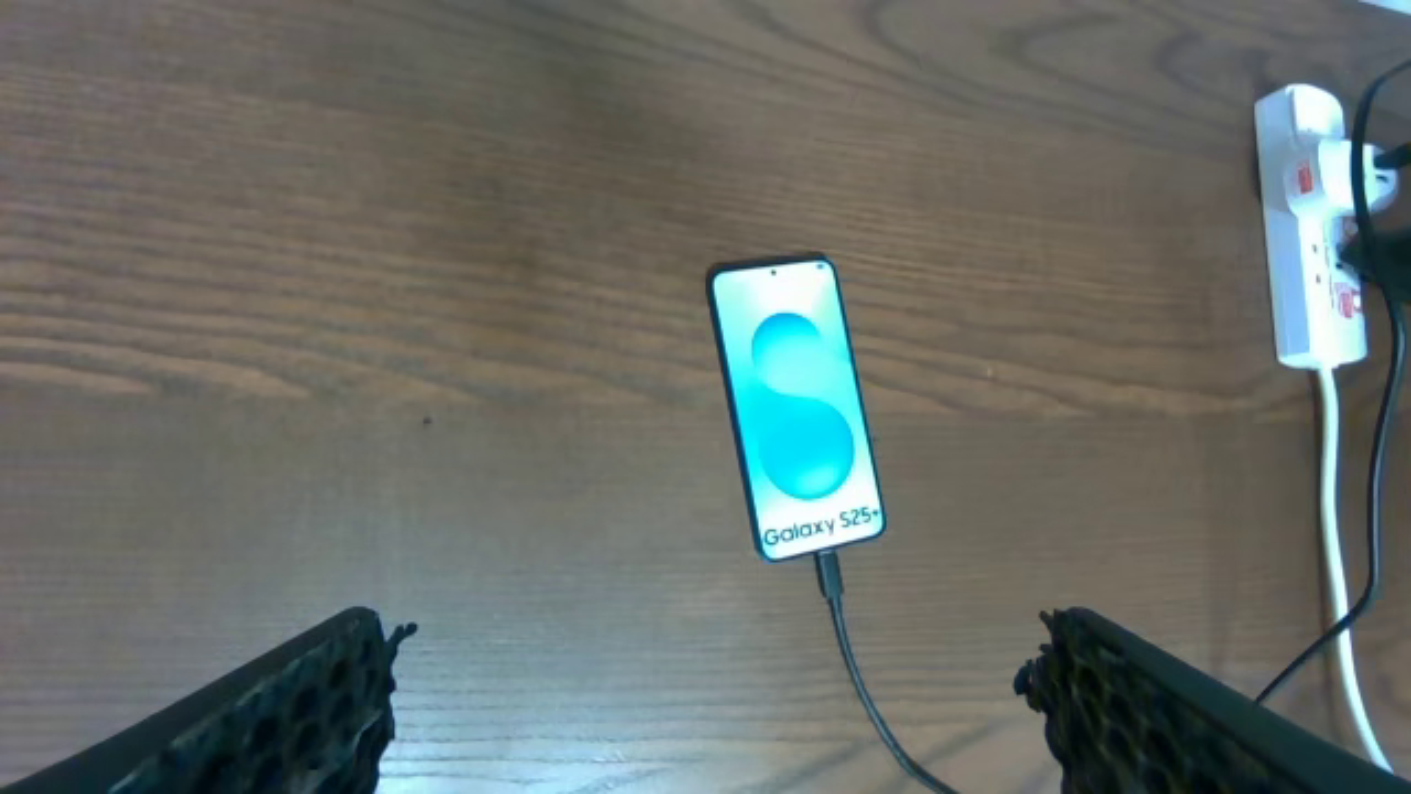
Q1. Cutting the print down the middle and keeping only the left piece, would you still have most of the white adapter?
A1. No.

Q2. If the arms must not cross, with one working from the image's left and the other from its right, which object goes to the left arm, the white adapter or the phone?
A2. The phone.

